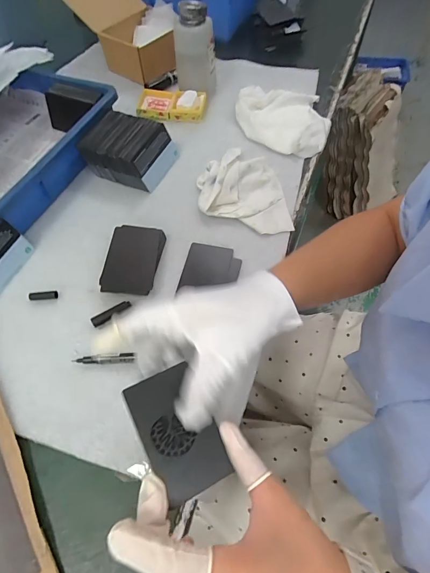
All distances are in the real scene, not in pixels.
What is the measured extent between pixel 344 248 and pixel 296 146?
22.9 centimetres

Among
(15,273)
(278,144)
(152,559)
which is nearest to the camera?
(152,559)

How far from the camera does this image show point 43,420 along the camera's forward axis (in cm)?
32.3

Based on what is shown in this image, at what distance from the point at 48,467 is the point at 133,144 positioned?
1.253 ft

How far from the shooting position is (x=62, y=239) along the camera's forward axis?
0.428 meters

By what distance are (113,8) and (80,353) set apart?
67.2cm

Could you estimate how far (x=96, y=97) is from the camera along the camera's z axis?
1.591 ft

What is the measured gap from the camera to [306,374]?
1.643 ft

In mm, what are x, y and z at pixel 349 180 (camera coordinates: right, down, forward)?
(503, -395, 1252)

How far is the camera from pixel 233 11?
622mm

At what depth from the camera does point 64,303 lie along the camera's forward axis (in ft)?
1.259

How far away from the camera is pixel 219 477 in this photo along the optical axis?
0.236 metres

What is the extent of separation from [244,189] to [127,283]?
0.651 feet

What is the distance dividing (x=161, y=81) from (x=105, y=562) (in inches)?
25.09

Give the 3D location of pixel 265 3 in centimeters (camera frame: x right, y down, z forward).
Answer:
(9.2, -52.0, 61.6)

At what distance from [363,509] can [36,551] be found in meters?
0.320

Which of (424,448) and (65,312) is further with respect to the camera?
(65,312)

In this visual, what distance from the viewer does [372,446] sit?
362mm

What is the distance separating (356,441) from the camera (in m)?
0.382

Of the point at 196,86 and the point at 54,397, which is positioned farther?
the point at 196,86

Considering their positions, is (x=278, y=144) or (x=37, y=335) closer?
(x=37, y=335)

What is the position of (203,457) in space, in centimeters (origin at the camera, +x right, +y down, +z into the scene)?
(-0.8, 12.2, 24.0)

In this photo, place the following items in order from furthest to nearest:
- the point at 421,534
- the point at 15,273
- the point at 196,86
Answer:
the point at 196,86
the point at 15,273
the point at 421,534
